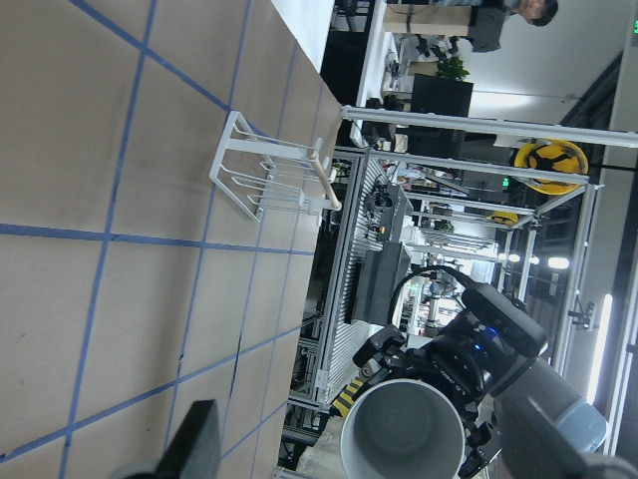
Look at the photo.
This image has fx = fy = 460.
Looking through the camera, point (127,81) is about 55.8 cm away.
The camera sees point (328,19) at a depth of 135.9 cm.
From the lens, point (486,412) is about 41.4 cm away.
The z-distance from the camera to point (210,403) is 14.1 cm.
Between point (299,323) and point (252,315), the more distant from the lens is point (299,323).
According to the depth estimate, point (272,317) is 120.1 cm from the camera.
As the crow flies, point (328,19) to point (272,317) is 87.7 cm.
